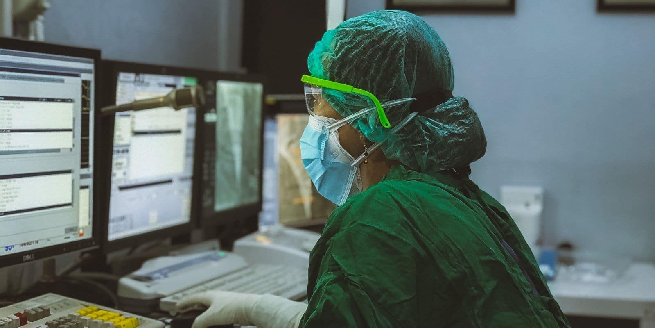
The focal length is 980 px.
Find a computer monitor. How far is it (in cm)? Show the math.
Location: (150, 157)
Opposite edges: (147, 240), (152, 65)
Span in pixels = √((152 - 147)² + (240 - 65)²) = 175 px
True span ≈ 33.9 cm
Distance = focal length × true span / span in pixels = 980 × 33.9 / 175 = 189.8 cm
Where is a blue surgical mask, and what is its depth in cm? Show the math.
Location: (334, 156)
Opposite edges: (314, 185), (406, 98)
Span in pixels = √((406 - 314)² + (185 - 98)²) = 127 px
True span ≈ 20.9 cm
Distance = focal length × true span / span in pixels = 980 × 20.9 / 127 = 161.3 cm
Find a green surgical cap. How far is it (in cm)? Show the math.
Location: (398, 76)
Opposite edges: (340, 23), (470, 162)
Span in pixels = √((470 - 340)² + (162 - 23)²) = 190 px
True span ≈ 29.4 cm
Distance = focal length × true span / span in pixels = 980 × 29.4 / 190 = 151.6 cm
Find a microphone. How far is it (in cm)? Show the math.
Location: (163, 101)
Opposite edges: (100, 111), (204, 94)
Span in pixels = √((204 - 100)² + (111 - 94)²) = 105 px
True span ≈ 18.1 cm
Distance = focal length × true span / span in pixels = 980 × 18.1 / 105 = 168.9 cm
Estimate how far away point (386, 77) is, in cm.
150.5
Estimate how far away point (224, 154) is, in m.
2.17
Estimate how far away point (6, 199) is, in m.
1.57
